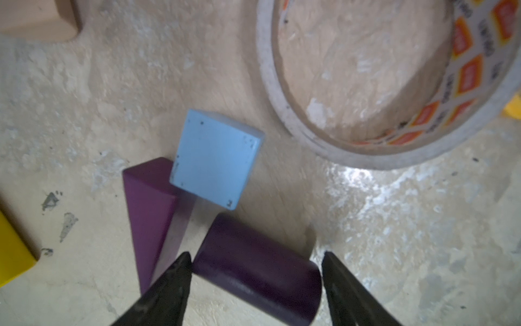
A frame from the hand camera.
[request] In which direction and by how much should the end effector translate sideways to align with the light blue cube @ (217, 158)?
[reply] 1.7cm left
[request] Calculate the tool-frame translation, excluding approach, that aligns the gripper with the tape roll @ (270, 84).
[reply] 0.4cm right / 8.1cm up
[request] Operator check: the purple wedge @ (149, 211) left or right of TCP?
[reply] Left
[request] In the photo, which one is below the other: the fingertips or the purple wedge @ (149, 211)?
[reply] The fingertips
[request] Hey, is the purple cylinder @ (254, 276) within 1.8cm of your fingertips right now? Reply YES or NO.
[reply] YES
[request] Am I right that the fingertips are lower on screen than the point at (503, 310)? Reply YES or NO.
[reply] NO
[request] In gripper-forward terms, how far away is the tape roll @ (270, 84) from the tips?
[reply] 1.2cm
